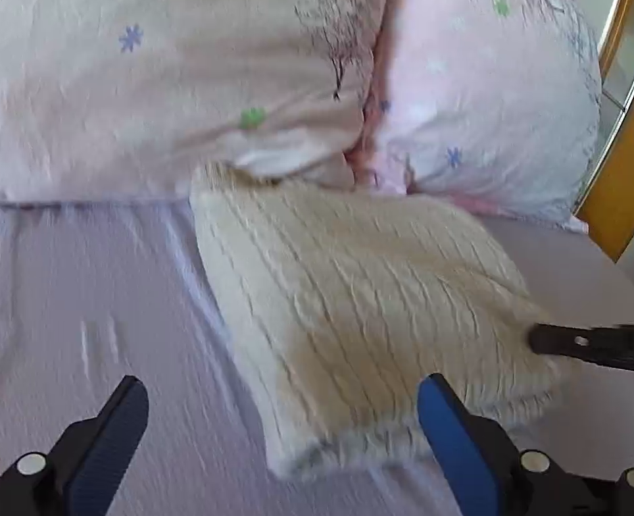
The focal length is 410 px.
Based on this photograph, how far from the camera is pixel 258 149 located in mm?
348

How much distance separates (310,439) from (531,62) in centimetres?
51.9

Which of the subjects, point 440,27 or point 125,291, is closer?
point 125,291

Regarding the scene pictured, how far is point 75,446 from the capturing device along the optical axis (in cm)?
6.9

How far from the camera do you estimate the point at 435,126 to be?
1.425ft

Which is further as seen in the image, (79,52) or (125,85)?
(125,85)

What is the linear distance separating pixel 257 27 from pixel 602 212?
185.0cm

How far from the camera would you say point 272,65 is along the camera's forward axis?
12.80 inches

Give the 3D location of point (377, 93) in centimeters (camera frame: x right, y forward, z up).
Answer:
(7.4, 45.3, 19.6)

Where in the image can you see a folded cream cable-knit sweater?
(365,309)

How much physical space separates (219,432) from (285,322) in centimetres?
6.7

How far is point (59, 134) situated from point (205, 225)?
0.451 ft

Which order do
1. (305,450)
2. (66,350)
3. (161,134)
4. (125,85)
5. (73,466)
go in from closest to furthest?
(73,466) < (305,450) < (66,350) < (125,85) < (161,134)

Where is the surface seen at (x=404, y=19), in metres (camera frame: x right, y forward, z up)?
(0.107, 0.409, 0.280)

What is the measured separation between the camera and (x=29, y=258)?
0.241 m

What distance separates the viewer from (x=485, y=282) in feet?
0.844

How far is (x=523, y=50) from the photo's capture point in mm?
426

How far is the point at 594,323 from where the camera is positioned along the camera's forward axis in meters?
0.427
